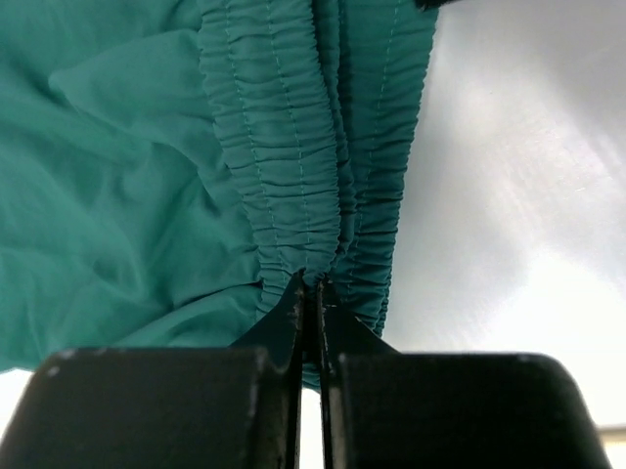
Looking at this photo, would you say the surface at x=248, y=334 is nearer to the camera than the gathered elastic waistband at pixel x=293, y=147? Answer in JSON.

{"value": true}

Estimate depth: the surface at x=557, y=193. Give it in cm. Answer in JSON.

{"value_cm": 12.8}

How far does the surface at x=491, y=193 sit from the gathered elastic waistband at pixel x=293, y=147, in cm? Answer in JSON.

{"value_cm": 7.5}

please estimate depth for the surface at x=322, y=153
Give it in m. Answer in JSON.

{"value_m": 0.140}

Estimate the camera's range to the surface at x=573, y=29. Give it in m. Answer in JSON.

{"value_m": 0.115}

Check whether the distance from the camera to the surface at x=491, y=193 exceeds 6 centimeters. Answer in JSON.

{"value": true}

